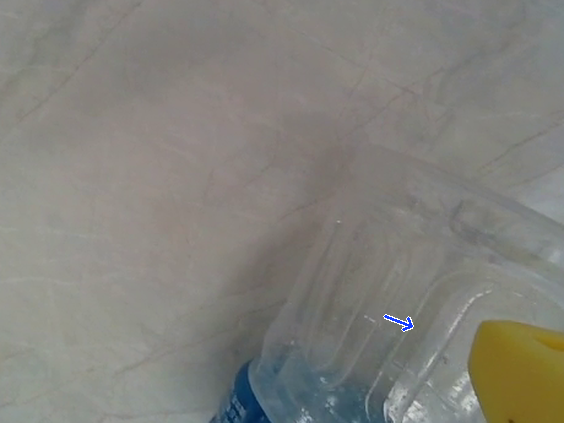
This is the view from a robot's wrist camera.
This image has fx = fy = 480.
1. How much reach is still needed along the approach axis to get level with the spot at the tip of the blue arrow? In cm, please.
5.0 centimeters
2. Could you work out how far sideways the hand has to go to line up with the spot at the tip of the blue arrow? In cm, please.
Right by 6.0 centimeters
